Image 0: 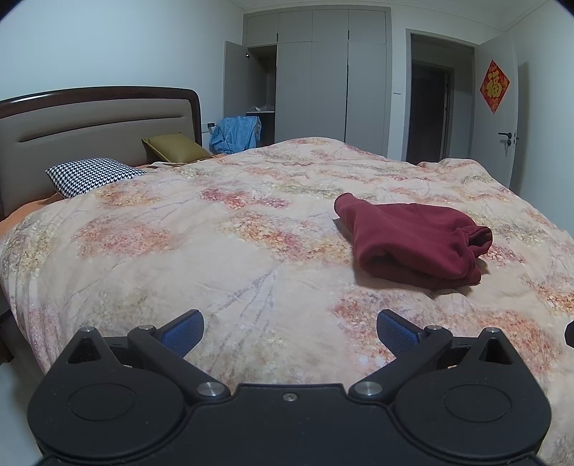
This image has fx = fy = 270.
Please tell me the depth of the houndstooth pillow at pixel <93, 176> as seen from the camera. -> around 0.88 m
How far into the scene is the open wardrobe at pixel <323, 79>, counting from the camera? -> around 2.54 m
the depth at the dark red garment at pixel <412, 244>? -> around 0.32 m
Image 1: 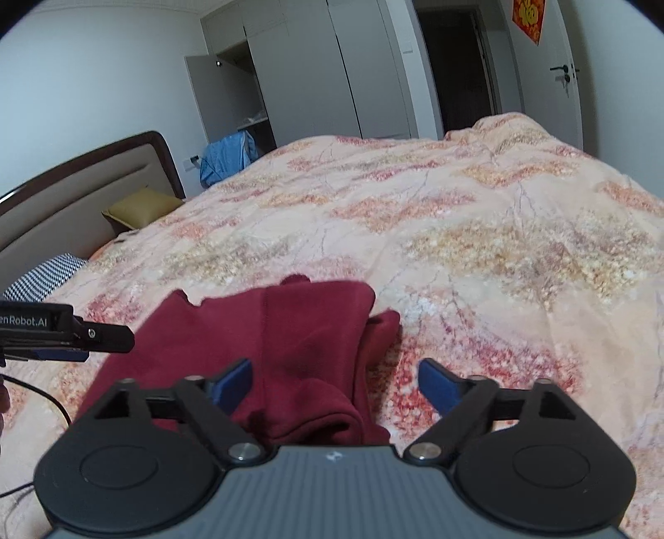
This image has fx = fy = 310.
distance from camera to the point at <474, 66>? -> around 2.83 m
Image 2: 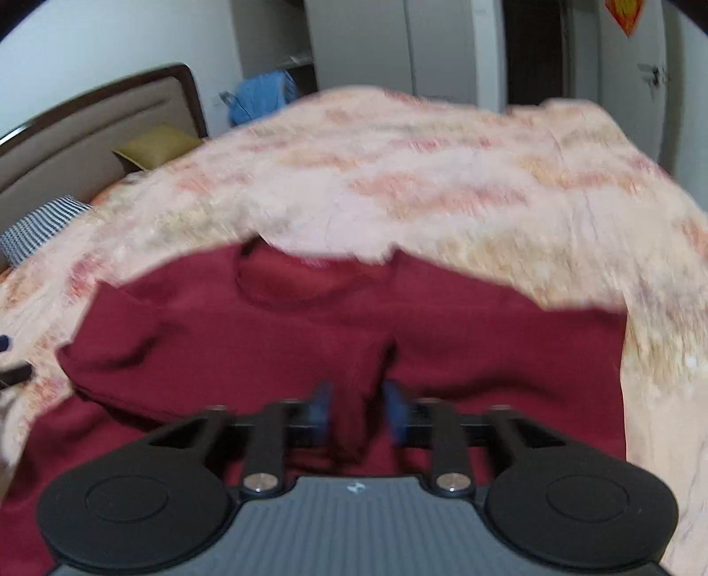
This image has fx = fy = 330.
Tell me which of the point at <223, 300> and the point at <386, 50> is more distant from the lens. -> the point at <386, 50>
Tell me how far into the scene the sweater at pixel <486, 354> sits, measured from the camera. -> around 0.19 m
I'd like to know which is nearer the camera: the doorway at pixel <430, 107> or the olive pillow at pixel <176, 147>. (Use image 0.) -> the olive pillow
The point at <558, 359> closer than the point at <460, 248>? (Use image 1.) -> yes
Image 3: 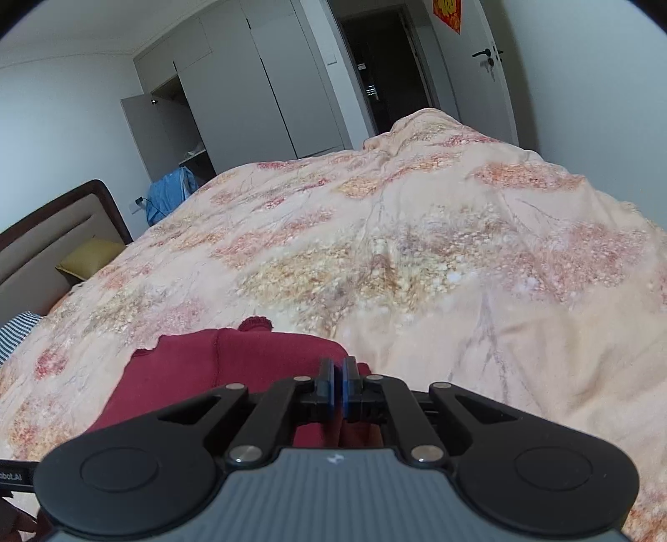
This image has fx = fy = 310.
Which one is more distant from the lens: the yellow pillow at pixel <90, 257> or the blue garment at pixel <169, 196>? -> the blue garment
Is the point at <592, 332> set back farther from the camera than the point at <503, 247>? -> no
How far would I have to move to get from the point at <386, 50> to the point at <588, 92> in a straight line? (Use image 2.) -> around 2.14 m
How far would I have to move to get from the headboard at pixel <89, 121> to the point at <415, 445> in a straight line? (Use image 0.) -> around 1.75 m
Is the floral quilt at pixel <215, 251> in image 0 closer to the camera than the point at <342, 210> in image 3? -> yes
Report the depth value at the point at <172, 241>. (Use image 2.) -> around 0.44 m
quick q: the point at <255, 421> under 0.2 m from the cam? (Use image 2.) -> yes
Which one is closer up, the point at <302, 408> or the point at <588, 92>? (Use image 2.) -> the point at <302, 408>
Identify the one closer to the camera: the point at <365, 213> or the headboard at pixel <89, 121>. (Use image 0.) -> the point at <365, 213>
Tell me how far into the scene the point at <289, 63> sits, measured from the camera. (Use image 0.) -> around 2.57 m
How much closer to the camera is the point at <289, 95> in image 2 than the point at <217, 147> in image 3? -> 0.45 m
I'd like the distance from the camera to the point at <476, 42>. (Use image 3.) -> around 1.34 m
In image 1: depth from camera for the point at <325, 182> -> around 0.87 m
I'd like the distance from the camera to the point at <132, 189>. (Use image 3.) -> around 2.16 m
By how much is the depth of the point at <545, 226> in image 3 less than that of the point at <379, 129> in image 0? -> 2.35 m
